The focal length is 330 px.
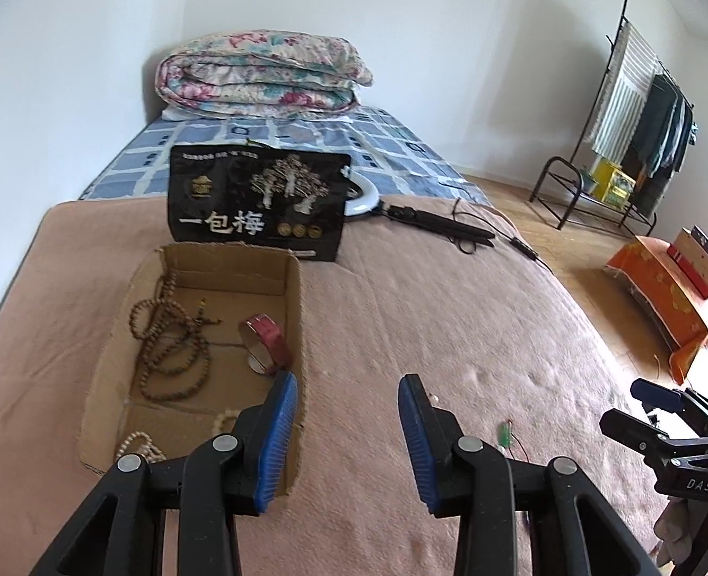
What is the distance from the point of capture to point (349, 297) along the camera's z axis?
1.363 feet

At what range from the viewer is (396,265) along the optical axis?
0.49 m

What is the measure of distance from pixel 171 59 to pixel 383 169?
2.526 feet

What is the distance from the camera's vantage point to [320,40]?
2.851 feet

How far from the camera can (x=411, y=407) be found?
95 millimetres

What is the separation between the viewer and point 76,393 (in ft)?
0.75

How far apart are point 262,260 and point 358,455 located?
9.07 inches

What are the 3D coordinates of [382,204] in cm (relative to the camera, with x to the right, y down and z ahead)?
(5.2, -15.2, 58.4)

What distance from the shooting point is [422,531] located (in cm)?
22.1

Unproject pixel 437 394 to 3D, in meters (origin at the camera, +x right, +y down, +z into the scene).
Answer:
(0.090, 0.114, 0.332)

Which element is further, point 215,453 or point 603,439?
point 603,439

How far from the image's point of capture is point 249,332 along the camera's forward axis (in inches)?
11.33

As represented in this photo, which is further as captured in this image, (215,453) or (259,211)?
(259,211)

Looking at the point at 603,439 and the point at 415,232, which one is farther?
the point at 415,232

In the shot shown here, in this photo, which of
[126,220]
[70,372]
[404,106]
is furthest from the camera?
[404,106]

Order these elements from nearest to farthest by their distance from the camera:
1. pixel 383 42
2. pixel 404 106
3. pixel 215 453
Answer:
pixel 215 453
pixel 383 42
pixel 404 106

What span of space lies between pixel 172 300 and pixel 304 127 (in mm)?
845

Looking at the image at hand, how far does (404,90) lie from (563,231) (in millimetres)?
1251

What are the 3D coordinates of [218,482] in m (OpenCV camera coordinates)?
(-0.032, 0.045, 0.062)

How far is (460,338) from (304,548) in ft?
0.99

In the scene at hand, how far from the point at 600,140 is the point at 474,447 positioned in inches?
87.25

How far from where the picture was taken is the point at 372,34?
1240 mm

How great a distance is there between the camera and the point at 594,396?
36.9 cm
